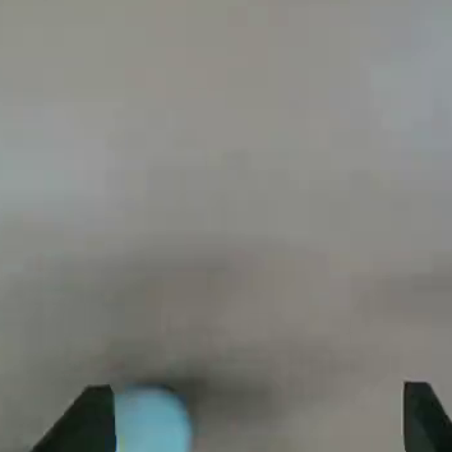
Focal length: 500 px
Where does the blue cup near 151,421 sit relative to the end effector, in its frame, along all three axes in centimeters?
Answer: 7.3 cm to the left, 8.2 cm down, 12.2 cm forward.
